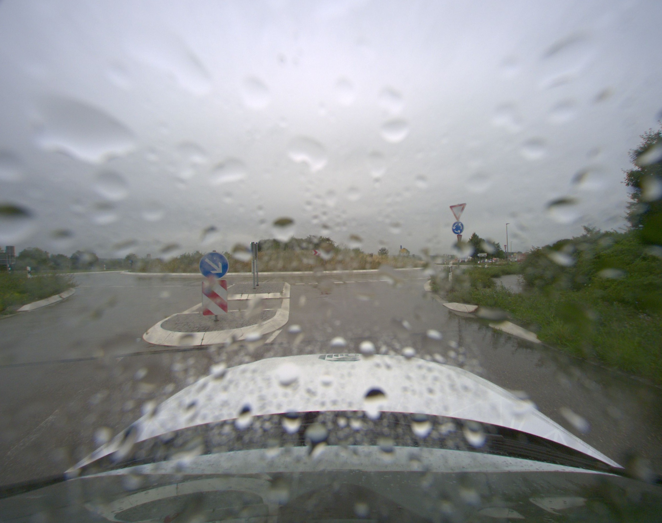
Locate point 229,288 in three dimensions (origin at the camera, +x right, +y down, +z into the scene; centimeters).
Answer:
(-241, 64, 560)

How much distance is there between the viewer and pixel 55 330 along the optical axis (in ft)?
19.1

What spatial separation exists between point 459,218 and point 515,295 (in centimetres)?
581

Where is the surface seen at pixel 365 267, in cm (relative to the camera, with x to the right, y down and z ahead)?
(294, 70, 2446)

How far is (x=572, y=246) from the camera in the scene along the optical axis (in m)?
12.2

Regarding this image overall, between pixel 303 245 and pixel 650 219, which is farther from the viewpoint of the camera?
pixel 303 245

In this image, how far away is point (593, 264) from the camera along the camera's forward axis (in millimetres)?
9363

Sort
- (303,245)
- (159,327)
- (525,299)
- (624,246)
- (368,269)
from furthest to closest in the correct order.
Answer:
(303,245) → (368,269) → (624,246) → (525,299) → (159,327)

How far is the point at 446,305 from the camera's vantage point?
24.9ft

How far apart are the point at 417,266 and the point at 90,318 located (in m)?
27.7

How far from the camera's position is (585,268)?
9.14 meters

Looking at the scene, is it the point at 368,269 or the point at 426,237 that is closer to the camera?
the point at 426,237

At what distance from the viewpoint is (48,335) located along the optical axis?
5.32 meters

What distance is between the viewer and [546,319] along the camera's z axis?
4.41 m

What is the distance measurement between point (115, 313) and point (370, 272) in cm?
1795

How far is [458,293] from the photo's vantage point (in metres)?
7.71

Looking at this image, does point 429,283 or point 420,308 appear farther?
point 429,283

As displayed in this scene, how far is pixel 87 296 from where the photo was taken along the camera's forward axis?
36.3 ft

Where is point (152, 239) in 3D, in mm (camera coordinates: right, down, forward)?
(-3674, -409, 4977)

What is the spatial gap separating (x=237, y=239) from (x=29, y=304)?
29.5 ft

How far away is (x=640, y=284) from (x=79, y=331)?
13862 millimetres

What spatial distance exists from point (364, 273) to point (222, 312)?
59.6 ft

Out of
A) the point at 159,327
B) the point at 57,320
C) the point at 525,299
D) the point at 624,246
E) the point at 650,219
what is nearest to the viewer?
the point at 159,327
